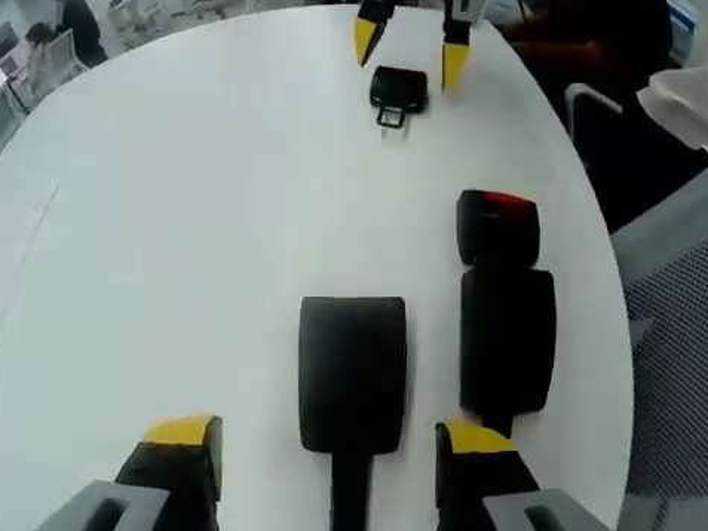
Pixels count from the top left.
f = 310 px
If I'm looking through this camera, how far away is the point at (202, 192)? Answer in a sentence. Looking through the camera, the point at (202, 192) is about 22.5 centimetres away.
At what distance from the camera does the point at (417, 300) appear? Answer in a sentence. In this image, the depth of the point at (417, 300) is roughly 18.3 centimetres.
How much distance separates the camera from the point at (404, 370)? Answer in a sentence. The depth of the point at (404, 370) is 14.5 centimetres.
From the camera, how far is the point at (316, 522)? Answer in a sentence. The camera depth at the point at (316, 522) is 12.5 centimetres.
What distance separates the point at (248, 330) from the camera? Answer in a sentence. The point at (248, 330) has a depth from the camera of 17.5 centimetres.
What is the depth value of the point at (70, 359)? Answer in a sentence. Seen from the camera, the point at (70, 359) lies at a depth of 15.4 centimetres.
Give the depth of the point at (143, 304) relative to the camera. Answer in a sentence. The distance between the lens and the point at (143, 304) is 18.0 centimetres.
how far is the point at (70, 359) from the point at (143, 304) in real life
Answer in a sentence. From the point at (143, 304) to the point at (70, 359) it is 8.1 centimetres.
